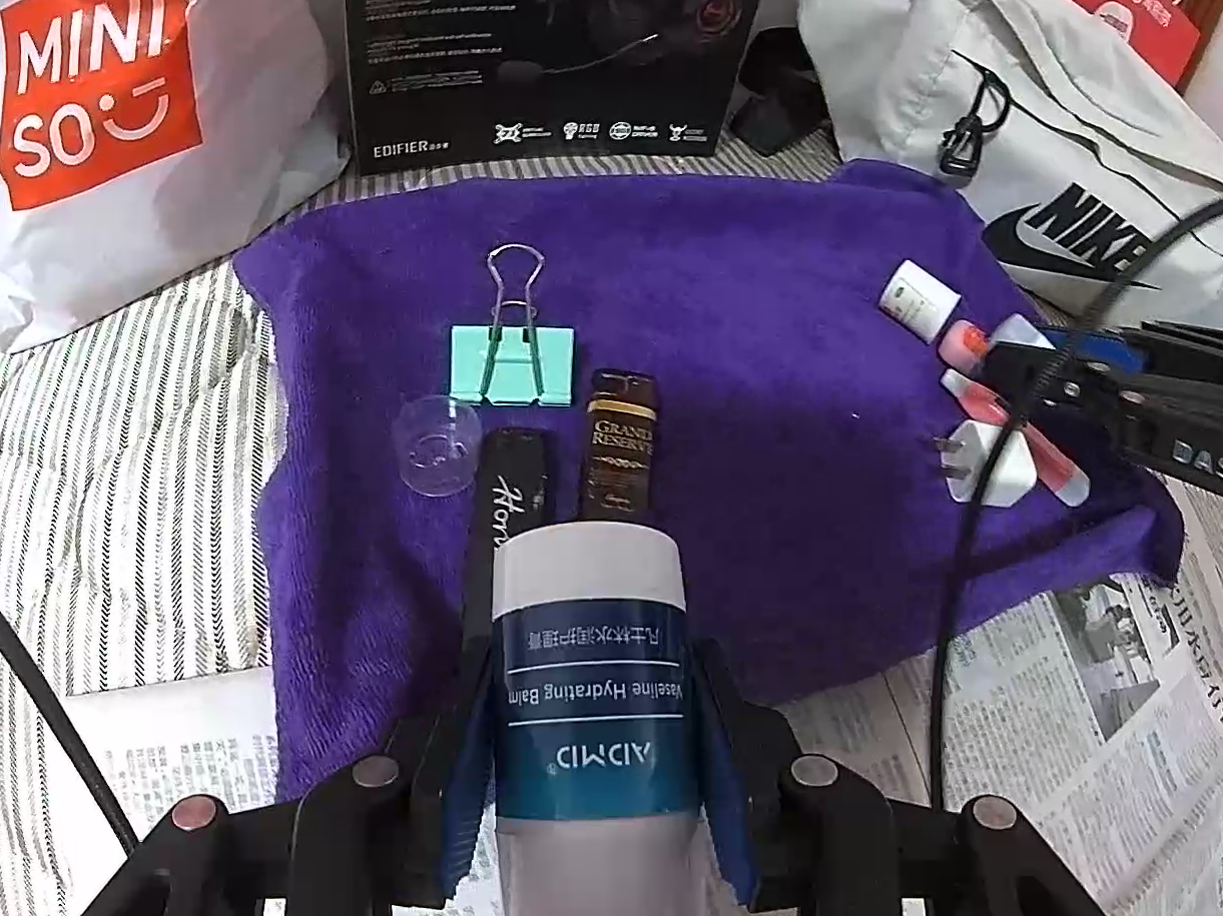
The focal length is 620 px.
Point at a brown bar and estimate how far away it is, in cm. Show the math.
Pixel: (620, 443)
Endpoints: (585, 444), (654, 450)
Apparent size = √((654 − 585)² + (450 − 444)²) = 69 px
Physical size ≈ 2.2 cm
Distance = focal length × physical size ÷ apparent size = 620 × 2.2 ÷ 69 = 19.8 cm
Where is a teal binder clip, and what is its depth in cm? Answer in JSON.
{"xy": [515, 362], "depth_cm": 20.5}
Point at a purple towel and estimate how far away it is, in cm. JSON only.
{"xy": [753, 283], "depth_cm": 26.1}
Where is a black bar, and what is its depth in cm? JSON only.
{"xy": [512, 493], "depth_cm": 18.2}
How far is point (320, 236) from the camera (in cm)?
20.0
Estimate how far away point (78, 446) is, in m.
0.186
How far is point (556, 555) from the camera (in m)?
0.100
